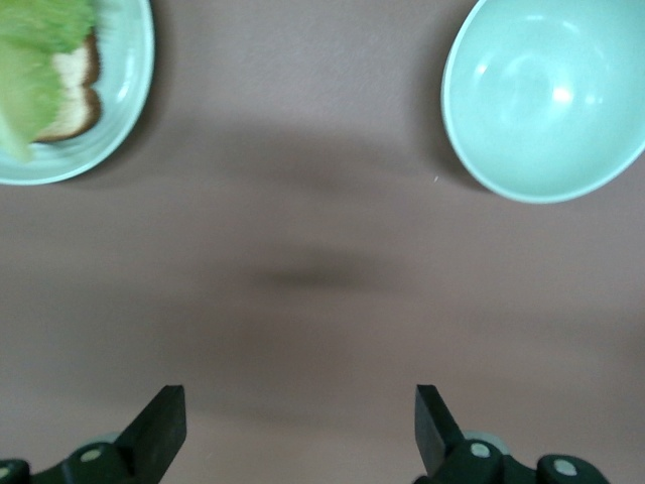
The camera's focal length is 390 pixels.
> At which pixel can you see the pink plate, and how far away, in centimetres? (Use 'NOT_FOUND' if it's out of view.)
NOT_FOUND
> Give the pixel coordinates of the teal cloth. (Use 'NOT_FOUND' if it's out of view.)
NOT_FOUND
